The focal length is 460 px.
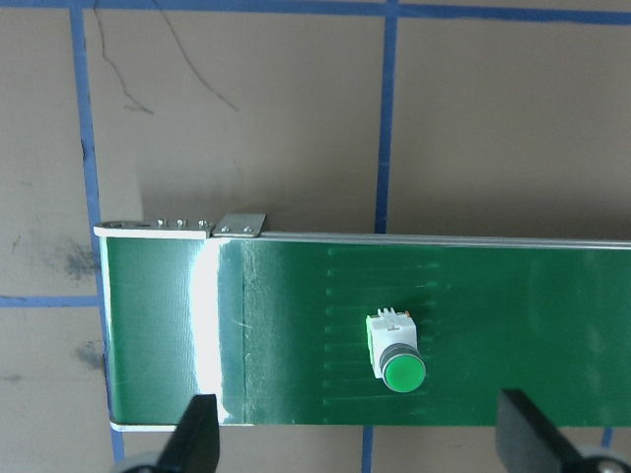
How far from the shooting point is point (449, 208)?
392 mm

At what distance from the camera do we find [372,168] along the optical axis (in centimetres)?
38.1

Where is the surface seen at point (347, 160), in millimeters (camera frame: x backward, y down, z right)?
(-379, -61, 22)

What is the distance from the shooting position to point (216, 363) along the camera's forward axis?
0.34m

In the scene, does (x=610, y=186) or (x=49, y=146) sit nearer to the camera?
(x=49, y=146)

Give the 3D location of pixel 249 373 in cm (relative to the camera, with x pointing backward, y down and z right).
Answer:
(-34.6, 10.7, -5.4)

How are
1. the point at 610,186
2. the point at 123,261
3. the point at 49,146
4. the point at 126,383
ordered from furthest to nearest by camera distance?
the point at 610,186 → the point at 49,146 → the point at 126,383 → the point at 123,261

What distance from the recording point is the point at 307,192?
38.4 cm

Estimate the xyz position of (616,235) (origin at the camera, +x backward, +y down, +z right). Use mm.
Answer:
(-402, 1, 262)

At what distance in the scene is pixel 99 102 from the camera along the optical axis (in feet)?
1.19

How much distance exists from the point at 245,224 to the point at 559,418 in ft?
0.96

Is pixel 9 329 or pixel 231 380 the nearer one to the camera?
pixel 231 380

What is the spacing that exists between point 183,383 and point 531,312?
10.55 inches

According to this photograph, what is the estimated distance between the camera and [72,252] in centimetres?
39.0

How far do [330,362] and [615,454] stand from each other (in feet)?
1.10

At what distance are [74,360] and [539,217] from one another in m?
0.43

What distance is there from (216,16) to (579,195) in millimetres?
334

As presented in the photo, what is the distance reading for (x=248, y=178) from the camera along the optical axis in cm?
38.0

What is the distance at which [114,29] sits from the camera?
34.8 centimetres

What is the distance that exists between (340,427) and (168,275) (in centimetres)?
23.2

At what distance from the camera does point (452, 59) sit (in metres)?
0.36

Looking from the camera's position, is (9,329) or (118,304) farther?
(9,329)

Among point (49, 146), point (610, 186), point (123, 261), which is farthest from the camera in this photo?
point (610, 186)
